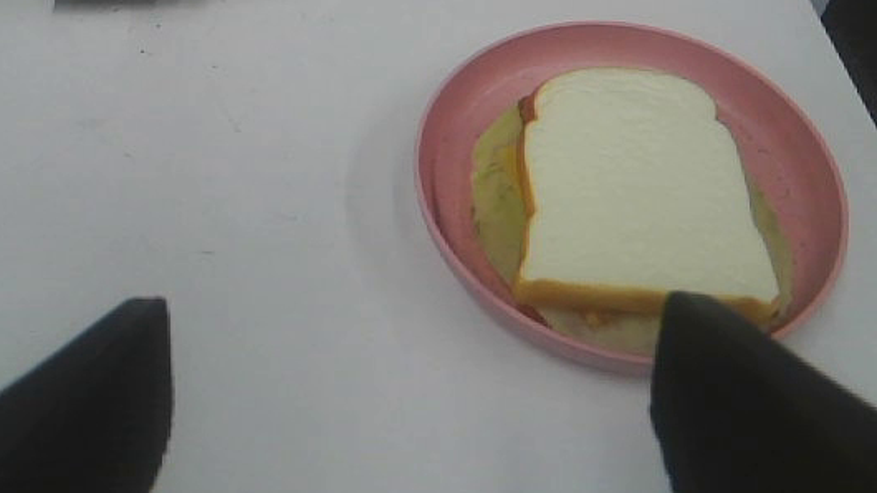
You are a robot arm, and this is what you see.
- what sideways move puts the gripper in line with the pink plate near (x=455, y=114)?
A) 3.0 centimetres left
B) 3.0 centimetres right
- B
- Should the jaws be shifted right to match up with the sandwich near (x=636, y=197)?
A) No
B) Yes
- B
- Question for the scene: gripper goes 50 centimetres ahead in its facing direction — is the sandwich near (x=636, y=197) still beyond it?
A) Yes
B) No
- B
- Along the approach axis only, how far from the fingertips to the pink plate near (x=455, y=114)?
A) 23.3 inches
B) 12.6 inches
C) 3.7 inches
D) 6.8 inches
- B
